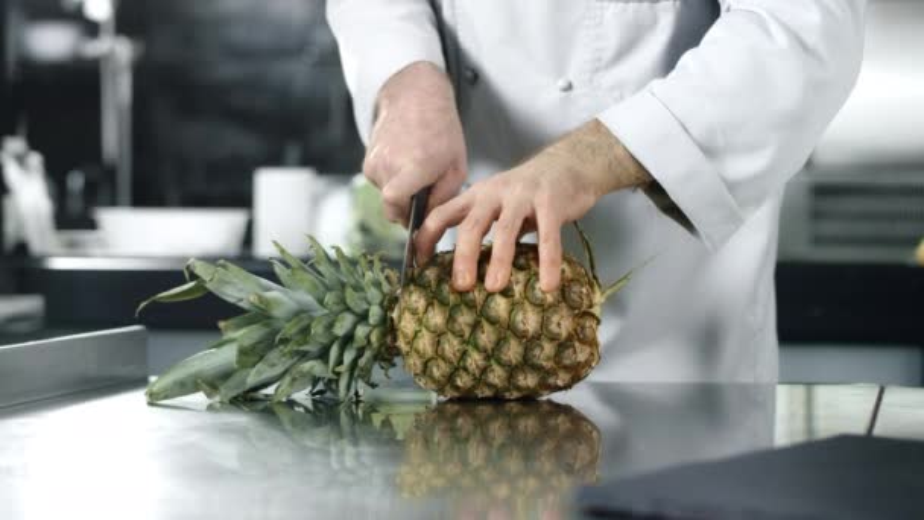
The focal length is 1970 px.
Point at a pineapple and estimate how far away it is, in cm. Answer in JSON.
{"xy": [389, 326], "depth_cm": 136.6}
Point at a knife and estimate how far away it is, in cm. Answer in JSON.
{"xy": [412, 228], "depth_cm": 139.7}
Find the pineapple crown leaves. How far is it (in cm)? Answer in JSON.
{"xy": [287, 326], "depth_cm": 133.3}
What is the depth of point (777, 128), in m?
1.469
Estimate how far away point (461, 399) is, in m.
1.374
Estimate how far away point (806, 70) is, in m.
1.464
